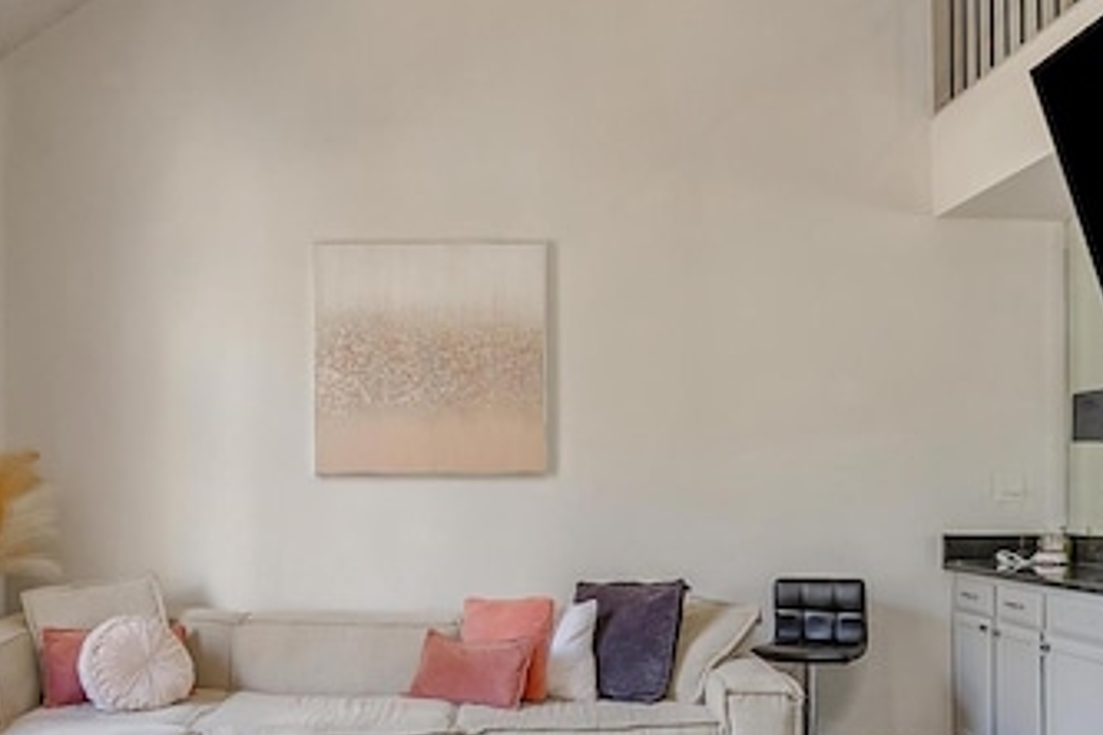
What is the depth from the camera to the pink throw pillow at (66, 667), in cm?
377.7
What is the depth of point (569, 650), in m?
3.89
